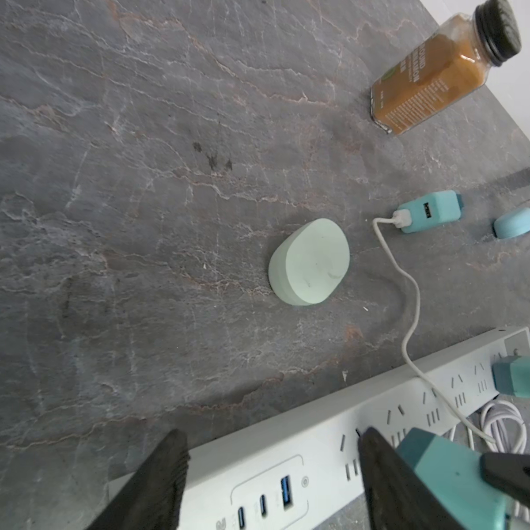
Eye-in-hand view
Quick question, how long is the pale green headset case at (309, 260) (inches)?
Probably 2.4 in.

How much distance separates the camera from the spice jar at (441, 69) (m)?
Its depth is about 0.230 m.

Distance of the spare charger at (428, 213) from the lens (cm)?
The depth is 25.8 cm.

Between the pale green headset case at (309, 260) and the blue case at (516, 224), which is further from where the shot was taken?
The blue case.

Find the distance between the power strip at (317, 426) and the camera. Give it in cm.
Close to 15.4 cm.

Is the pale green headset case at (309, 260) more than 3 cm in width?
Yes

